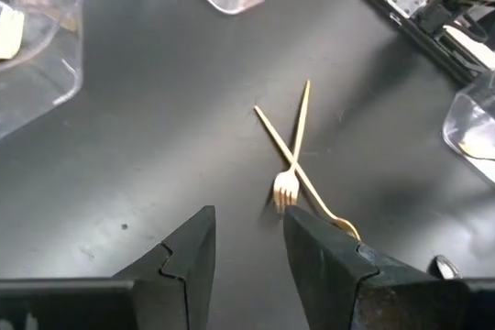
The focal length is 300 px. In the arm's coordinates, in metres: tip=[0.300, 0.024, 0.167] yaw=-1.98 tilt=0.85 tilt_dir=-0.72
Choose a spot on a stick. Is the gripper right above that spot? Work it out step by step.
Stick: at (291, 165)
Going straight down, the gripper lands at: (171, 272)
Offset right in the picture ≈ 0.124 m
Offset up in the picture ≈ 0.118 m
Picture right, in the arm's axes = (cos(yaw), sin(yaw)) = (cos(-1.98), sin(-1.98)) = (-0.398, -0.917)
Picture up, in the arm's axes = (-sin(yaw), cos(yaw)) = (0.917, -0.398)
Move = offset right × picture right + offset up × picture up = 0.124 × (-0.398, -0.917) + 0.118 × (0.917, -0.398) = (0.059, -0.161) m
Target = tip + move = (0.300, 0.024) + (0.059, -0.161) = (0.359, -0.137) m
Length of the move = √(0.059² + (-0.161)²) = 0.171 m
Lined up (within 0.02 m)? 0.171 ≥ 0.02, so no
